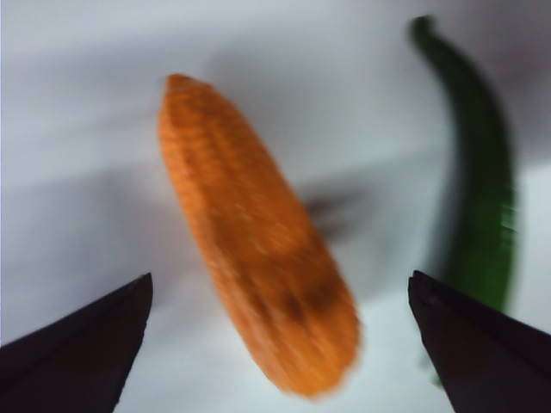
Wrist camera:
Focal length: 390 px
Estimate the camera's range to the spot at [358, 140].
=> approx. 19.9cm
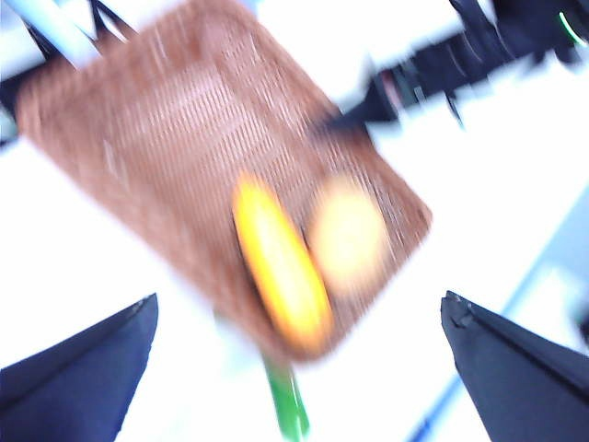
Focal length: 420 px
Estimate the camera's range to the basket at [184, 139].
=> approx. 38.3cm
